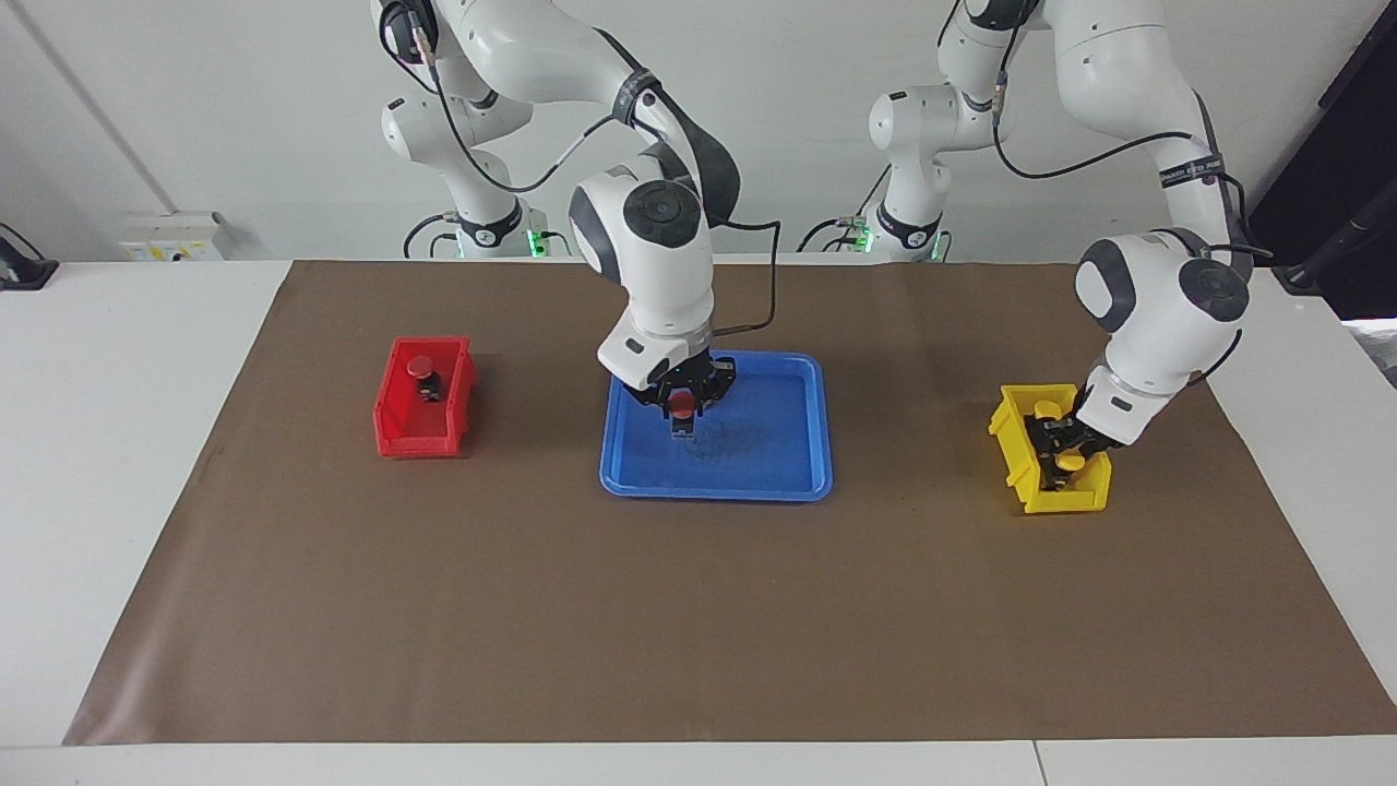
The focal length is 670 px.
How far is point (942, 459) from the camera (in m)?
1.006
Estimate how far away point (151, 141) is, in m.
1.680
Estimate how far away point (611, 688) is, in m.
0.814
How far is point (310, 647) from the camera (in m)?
0.836
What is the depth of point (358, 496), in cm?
95.6
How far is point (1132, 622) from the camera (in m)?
0.872
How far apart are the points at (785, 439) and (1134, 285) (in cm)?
49.1
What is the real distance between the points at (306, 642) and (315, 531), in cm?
15.3
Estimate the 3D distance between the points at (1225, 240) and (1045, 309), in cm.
45.6
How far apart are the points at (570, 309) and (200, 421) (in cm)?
58.8
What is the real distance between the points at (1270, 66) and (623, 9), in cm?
158.2
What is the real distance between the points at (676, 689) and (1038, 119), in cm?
168.2
